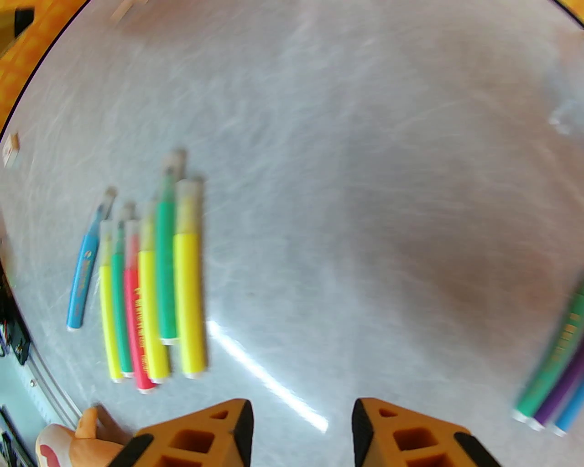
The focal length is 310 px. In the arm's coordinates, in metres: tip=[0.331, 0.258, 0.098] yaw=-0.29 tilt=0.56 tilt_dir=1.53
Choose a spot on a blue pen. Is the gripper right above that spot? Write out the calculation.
Blue pen: pixel (90, 244)
Spot straight below the gripper: (321, 340)
Gap right in the image ≈ -0.189 m
Gap up in the image ≈ 0.063 m
Image right, in the arm's axes = (cos(yaw), sin(yaw)) = (cos(-0.29), sin(-0.29)) = (0.958, -0.286)
Image up, in the arm's axes = (-sin(yaw), cos(yaw)) = (0.286, 0.958)
Move = gap right × image right + gap up × image up = -0.189 × (0.958, -0.286) + 0.063 × (0.286, 0.958) = (-0.163, 0.114) m
Goal = tip + move = (0.331, 0.258) + (-0.163, 0.114) = (0.168, 0.372) m
Distance to move = √((-0.163)² + 0.114²) = 0.199 m
Lined up (within 0.02 m)? 0.199 ≥ 0.02, so no
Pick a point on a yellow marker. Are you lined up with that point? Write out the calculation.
Yellow marker: pixel (187, 262)
Spot straight below the gripper: (321, 340)
Gap right in the image ≈ -0.085 m
Gap up in the image ≈ 0.048 m
Image right, in the arm's axes = (cos(yaw), sin(yaw)) = (cos(-0.29), sin(-0.29)) = (0.958, -0.286)
Image up, in the arm's axes = (-sin(yaw), cos(yaw)) = (0.286, 0.958)
Move = gap right × image right + gap up × image up = -0.085 × (0.958, -0.286) + 0.048 × (0.286, 0.958) = (-0.068, 0.070) m
Goal = tip + move = (0.331, 0.258) + (-0.068, 0.070) = (0.263, 0.328) m
Distance to move = √((-0.068)² + 0.070²) = 0.098 m
Lined up (within 0.02 m)? 0.098 ≥ 0.02, so no
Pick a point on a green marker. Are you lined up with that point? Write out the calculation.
Green marker: pixel (118, 263)
Spot straight below the gripper: (321, 340)
Gap right in the image ≈ -0.148 m
Gap up in the image ≈ 0.046 m
Image right, in the arm's axes = (cos(yaw), sin(yaw)) = (cos(-0.29), sin(-0.29)) = (0.958, -0.286)
Image up, in the arm's axes = (-sin(yaw), cos(yaw)) = (0.286, 0.958)
Move = gap right × image right + gap up × image up = -0.148 × (0.958, -0.286) + 0.046 × (0.286, 0.958) = (-0.129, 0.086) m
Goal = tip + move = (0.331, 0.258) + (-0.129, 0.086) = (0.202, 0.344) m
Distance to move = √((-0.129)² + 0.086²) = 0.155 m
Lined up (within 0.02 m)? 0.155 ≥ 0.02, so no
